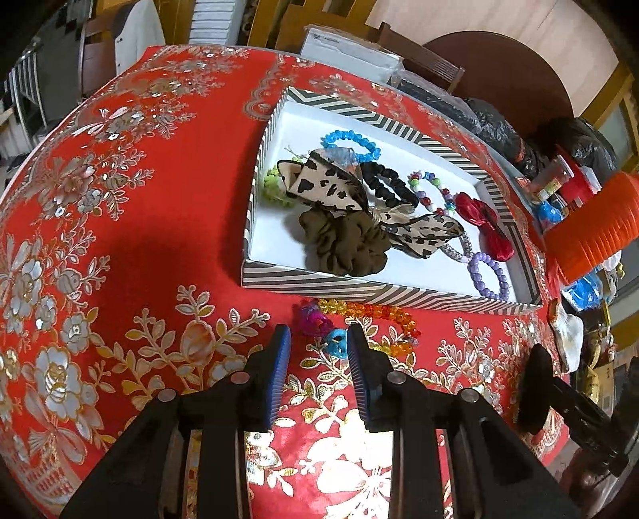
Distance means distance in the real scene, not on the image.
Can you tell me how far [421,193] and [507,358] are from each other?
0.679ft

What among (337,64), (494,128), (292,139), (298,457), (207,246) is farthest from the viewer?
(494,128)

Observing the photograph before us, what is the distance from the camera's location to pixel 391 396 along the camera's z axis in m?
0.07

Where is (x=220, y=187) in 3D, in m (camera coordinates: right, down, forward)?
(-0.078, -0.064, 0.175)

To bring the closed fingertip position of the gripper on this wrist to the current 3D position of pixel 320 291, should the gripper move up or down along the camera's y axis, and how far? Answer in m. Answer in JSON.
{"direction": "up", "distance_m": 0.021}

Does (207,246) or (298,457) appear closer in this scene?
(298,457)

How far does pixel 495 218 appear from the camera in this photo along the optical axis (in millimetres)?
273

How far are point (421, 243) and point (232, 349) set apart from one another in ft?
0.53

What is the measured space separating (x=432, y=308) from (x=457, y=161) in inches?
9.93

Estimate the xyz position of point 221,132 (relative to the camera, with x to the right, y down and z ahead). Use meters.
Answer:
(-0.098, -0.136, 0.206)

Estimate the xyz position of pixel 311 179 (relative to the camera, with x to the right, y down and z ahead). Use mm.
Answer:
(-4, -44, 118)

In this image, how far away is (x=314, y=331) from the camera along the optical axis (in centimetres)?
14.8

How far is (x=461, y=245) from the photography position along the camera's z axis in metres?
0.24

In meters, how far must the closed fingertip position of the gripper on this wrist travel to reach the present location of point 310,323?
0.02

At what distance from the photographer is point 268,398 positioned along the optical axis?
7.1 cm

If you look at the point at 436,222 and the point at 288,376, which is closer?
the point at 288,376

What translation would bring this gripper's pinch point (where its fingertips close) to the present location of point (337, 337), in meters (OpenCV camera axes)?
(0.011, 0.007, 0.015)

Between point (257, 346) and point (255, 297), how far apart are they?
30mm

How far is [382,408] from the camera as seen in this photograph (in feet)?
0.21

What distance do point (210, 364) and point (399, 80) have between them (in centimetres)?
72.8

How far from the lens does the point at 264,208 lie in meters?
0.17

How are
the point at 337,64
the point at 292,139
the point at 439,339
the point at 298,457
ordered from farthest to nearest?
the point at 337,64
the point at 292,139
the point at 439,339
the point at 298,457

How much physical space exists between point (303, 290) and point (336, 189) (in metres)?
0.06

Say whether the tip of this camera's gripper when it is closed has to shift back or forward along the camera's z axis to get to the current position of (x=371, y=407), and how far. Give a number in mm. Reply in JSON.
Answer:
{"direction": "back", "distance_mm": 64}

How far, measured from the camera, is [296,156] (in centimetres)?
21.3

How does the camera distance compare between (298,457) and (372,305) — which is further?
(372,305)

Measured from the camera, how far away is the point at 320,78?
0.35m
